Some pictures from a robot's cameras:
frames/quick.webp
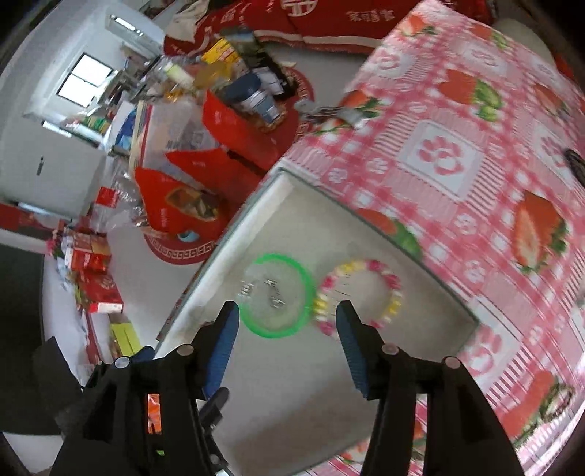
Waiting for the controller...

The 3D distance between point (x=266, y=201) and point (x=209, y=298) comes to 5.0 inches.
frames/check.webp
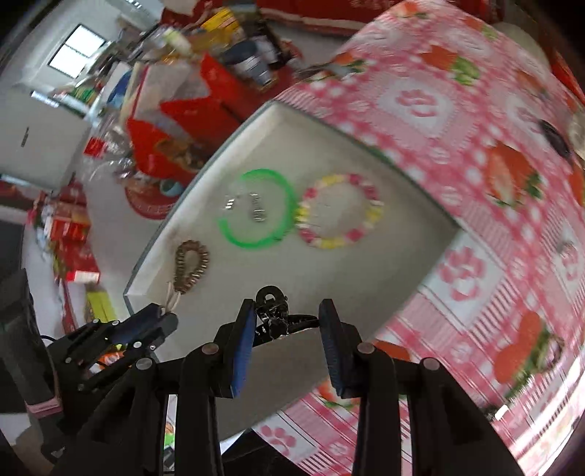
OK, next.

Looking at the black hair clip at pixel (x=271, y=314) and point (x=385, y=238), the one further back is point (x=385, y=238).
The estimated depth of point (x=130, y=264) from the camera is 45.1 inches.
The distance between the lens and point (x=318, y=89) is 8.6 inches.
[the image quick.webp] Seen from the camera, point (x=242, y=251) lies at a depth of 9.2 inches.
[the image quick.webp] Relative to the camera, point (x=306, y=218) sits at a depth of 8.2 inches.
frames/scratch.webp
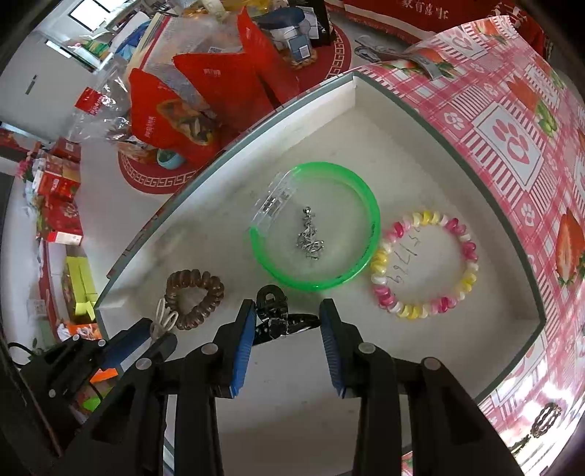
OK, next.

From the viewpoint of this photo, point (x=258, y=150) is 5.3 inches away.
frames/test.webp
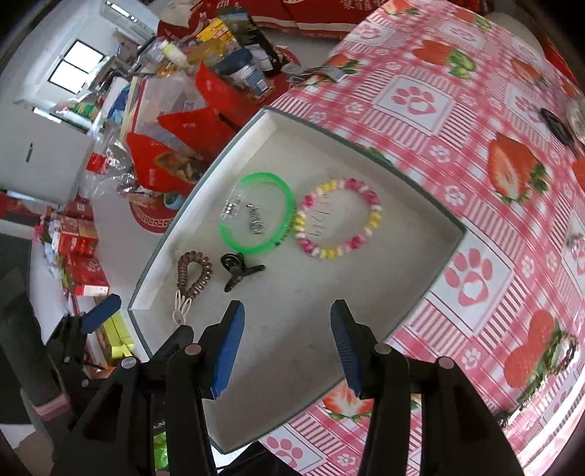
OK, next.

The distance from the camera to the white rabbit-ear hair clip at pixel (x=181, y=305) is 8.5 inches.
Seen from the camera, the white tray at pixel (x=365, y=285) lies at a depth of 6.4 inches.
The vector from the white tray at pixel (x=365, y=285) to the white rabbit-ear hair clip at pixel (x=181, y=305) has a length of 7.2 inches.
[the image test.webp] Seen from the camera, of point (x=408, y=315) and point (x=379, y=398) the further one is point (x=408, y=315).
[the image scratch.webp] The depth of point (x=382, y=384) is 2.2 inches.
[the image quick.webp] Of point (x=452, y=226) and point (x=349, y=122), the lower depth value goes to point (x=452, y=226).
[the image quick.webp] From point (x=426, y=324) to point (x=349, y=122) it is 8.3 inches.
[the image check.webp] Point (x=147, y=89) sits 17.3 inches from the camera.
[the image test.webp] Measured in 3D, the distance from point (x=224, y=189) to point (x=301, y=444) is 11.1 inches.
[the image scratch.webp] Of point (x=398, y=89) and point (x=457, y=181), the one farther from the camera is point (x=398, y=89).
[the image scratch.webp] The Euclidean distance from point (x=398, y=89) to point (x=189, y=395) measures 9.2 inches.
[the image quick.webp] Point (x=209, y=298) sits 9.6 inches from the camera.
